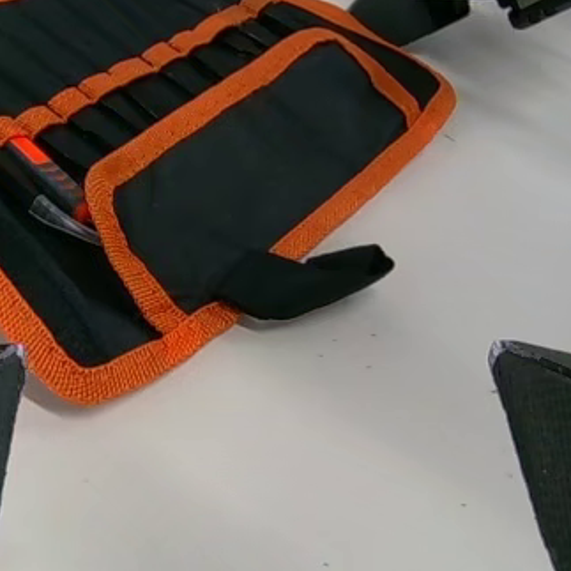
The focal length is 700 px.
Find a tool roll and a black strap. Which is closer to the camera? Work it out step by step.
Tool roll: pixel (128, 138), depth ≈ 24.0 cm
Black strap: pixel (269, 285), depth ≈ 21.0 cm
Comparison: 21.0 < 24.0
Closer: black strap
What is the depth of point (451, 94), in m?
0.29
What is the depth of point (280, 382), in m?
0.20
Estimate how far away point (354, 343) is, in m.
0.21
